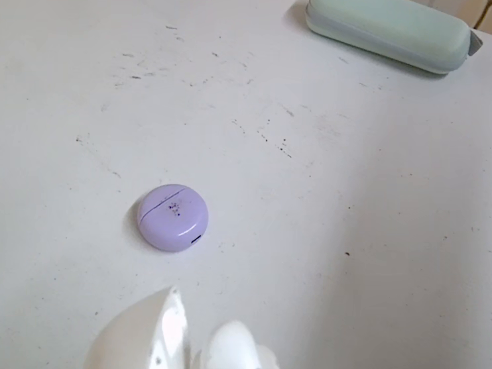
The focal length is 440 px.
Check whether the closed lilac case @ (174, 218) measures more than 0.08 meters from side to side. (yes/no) no
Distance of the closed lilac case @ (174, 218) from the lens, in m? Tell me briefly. Looks like 0.304 meters.
